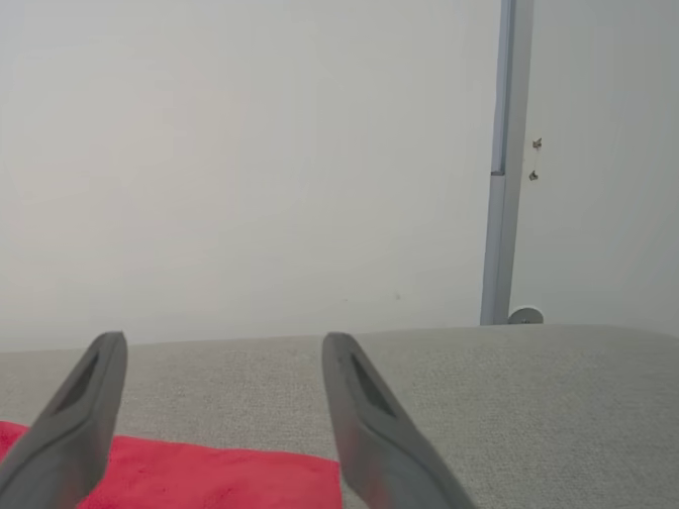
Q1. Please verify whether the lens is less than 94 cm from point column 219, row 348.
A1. Yes.

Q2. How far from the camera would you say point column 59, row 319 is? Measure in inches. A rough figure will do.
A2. 24

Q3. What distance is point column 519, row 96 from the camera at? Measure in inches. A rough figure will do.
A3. 24

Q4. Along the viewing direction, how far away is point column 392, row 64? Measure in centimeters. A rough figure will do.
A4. 57

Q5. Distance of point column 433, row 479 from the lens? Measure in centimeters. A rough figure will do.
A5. 8

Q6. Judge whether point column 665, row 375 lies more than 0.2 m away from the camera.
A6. Yes.

